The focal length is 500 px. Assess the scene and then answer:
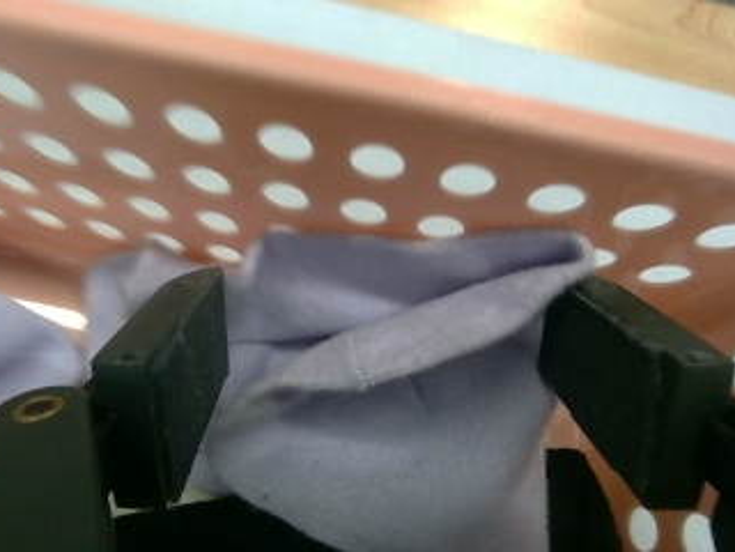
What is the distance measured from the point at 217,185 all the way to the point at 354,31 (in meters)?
0.123

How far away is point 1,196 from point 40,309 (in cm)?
3.5

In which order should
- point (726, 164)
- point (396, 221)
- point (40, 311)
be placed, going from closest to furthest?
point (726, 164), point (396, 221), point (40, 311)

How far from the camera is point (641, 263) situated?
9.2 cm

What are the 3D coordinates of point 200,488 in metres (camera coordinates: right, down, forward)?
(-0.033, 0.042, 0.097)

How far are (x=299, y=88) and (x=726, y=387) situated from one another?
69 mm

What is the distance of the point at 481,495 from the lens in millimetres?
105

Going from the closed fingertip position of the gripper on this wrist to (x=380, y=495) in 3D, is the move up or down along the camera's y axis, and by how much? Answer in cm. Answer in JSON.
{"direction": "down", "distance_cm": 4.0}

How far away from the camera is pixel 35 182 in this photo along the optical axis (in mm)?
102

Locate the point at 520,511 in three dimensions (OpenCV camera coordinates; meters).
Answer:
(0.032, 0.050, 0.107)

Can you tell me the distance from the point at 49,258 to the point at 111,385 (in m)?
0.089

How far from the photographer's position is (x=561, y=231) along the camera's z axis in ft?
0.267

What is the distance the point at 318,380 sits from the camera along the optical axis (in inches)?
3.35

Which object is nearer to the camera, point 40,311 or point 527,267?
point 527,267

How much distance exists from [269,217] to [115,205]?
0.116 feet

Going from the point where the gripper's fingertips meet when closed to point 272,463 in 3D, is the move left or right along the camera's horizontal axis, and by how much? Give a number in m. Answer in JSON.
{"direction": "left", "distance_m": 0.021}

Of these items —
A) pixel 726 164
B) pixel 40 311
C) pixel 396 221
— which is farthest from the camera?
pixel 40 311

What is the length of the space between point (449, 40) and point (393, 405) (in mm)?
151

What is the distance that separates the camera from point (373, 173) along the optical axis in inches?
3.28

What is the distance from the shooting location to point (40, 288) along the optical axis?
0.132 metres

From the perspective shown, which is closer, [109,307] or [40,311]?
[109,307]

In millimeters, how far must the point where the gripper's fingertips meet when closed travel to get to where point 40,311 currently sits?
94

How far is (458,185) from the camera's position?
0.273 feet

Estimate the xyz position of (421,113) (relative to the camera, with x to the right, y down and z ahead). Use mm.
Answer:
(7, -23, 70)

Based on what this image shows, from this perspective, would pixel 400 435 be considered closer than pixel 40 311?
Yes

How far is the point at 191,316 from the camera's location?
0.080 meters

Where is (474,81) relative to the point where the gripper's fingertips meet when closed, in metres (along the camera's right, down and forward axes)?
(0.035, -0.077, 0.071)
